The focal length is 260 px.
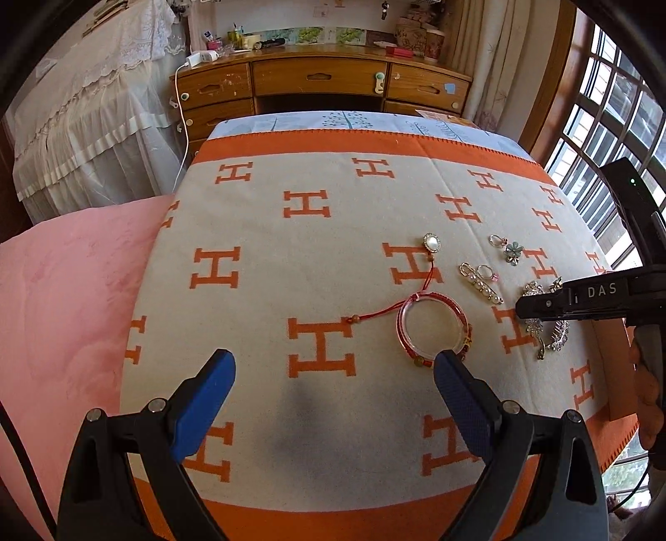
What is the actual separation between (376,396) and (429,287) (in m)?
0.100

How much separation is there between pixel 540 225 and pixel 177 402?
16.21 inches

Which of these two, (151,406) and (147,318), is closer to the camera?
(151,406)

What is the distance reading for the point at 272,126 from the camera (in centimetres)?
36.4

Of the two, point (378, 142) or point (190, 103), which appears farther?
point (190, 103)

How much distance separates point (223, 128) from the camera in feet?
1.213

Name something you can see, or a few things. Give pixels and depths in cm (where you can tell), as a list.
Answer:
- beige blanket (258, 266): 21.0 cm
- round pearl brooch (431, 242): 22.6 cm
- clear bangle (433, 329)

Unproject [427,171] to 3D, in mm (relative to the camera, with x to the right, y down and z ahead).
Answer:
(127, -146, 299)

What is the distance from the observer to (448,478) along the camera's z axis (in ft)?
0.405

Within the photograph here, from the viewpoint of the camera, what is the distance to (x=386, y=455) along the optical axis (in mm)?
136

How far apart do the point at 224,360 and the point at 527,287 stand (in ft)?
0.890

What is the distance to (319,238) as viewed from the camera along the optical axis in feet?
0.750

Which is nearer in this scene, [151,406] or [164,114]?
[151,406]

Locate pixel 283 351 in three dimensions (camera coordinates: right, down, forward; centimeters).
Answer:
(-3.4, 4.8, 17.3)

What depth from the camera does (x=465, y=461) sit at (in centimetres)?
12.9

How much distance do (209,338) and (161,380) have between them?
54 millimetres

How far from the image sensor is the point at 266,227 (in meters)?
0.234

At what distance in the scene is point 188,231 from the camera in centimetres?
23.1
